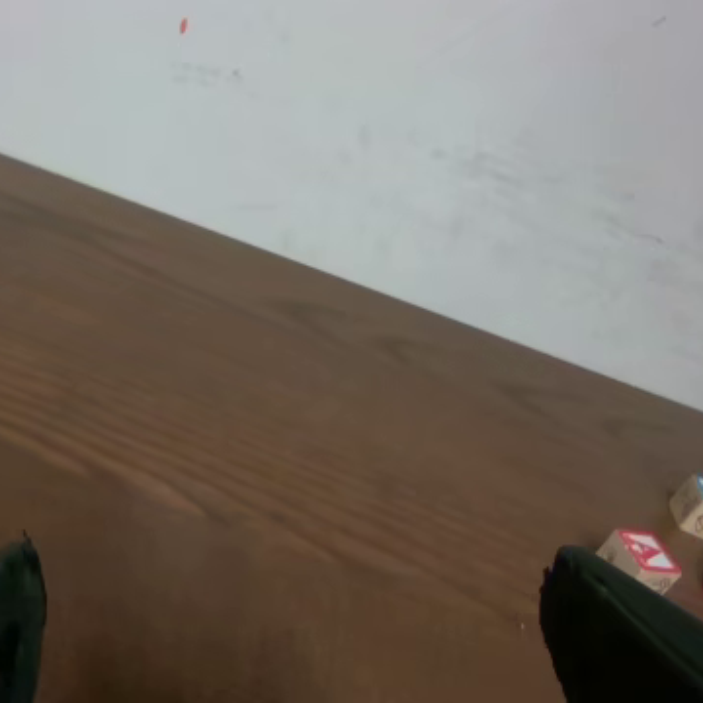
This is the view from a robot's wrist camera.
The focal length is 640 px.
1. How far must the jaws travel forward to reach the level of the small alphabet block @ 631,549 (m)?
To be level with the small alphabet block @ 631,549, the gripper must still advance 0.20 meters.
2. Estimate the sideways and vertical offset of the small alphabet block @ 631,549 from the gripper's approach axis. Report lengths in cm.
The in-plane displacement from the gripper axis to the small alphabet block @ 631,549 amounts to 19 centimeters right and 18 centimeters down.
